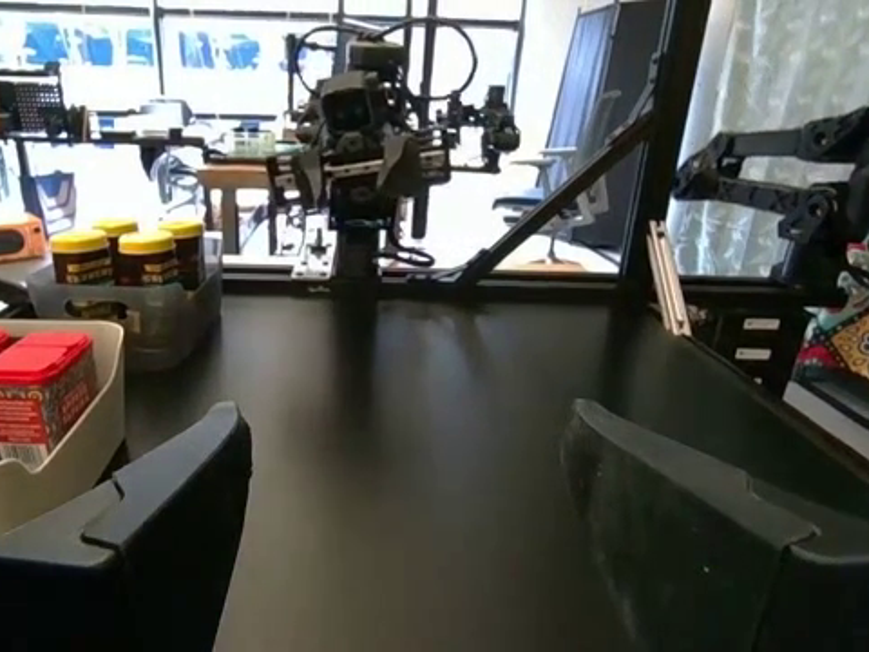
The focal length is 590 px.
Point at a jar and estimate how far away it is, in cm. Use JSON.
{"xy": [147, 265], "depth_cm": 52.3}
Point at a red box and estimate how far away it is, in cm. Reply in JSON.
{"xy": [38, 379], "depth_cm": 34.2}
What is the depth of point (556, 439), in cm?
40.8
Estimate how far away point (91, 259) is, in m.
0.520
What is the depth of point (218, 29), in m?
3.036
